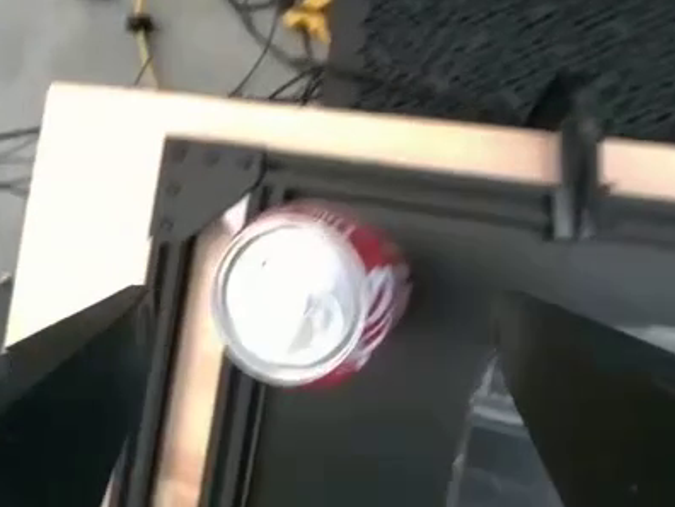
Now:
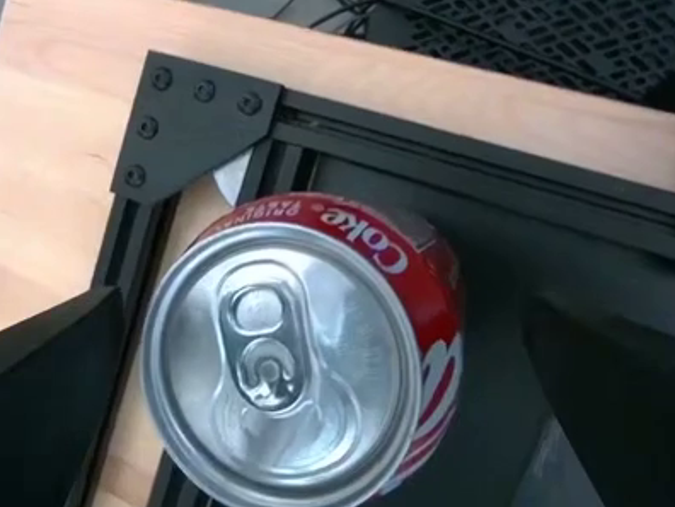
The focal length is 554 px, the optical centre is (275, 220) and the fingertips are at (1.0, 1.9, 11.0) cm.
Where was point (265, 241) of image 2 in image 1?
[273, 229]
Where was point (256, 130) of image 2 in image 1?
[250, 180]
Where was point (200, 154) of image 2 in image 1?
[211, 202]
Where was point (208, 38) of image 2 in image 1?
[209, 122]
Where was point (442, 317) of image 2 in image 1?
[378, 255]
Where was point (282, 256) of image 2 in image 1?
[284, 234]
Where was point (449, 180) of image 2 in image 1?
[387, 194]
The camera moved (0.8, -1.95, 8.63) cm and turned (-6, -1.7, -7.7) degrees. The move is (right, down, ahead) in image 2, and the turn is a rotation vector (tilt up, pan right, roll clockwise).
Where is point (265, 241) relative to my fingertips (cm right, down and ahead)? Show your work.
Match in image 1: (273, 229)
Lens distortion: small
Corrected for the turn = (273, 229) rotated by (6, 1.7, 7.7) degrees = (292, 172)
Parallax in y = 172 - 241 = -69 px
Pixels from centre = 172 - 220 = -48 px
Depth = (focal length * move down - pixels from centre * move ahead) / parallax = (554 * (-1.95) - (-48) * 8.63) / (-69) = (-1080.3 - (-414.24)) / (-69) = -666.06 / (-69) = 9.7 cm
Right of the camera = (x - centre x) * depth / focal length = (265 - 275) * 9.7 / 554 = -0.2 cm
Down from the camera = (y - centre y) * depth / focal length = (241 - 220) * 9.7 / 554 = 0.4 cm
From the fingertips = (right, down, depth) - fingertips = (-0.2, 0.4, 9.7) - (1.0, 1.9, 11.0) = (-1.2, -1.5, -1.3) cm
Would the fingertips close on that exact spot? no
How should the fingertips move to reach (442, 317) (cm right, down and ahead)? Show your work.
Match in image 1: (378, 255)
Lens distortion: small
Corrected for the turn = (378, 255) rotated by (6, 1.7, 7.7) degrees = (393, 212)
Parallax in y = 212 - 317 = -105 px
Pixels from centre = 212 - 220 = -8 px
Depth = (focal length * move down - pixels from centre * move ahead) / parallax = (554 * (-1.95) - (-8) * 8.63) / (-105) = (-1080.3 - (-69.04)) / (-105) = -1011.26 / (-105) = 9.6 cm
Right of the camera = (x - centre x) * depth / focal length = (442 - 275) * 9.6 / 554 = 2.9 cm
Down from the camera = (y - centre y) * depth / focal length = (317 - 220) * 9.6 / 554 = 1.7 cm
From the fingertips = (right, down, depth) - fingertips = (2.9, 1.7, 9.6) - (1.0, 1.9, 11.0) = (1.9, -0.2, -1.4) cm
Would the fingertips close on that exact spot? yes
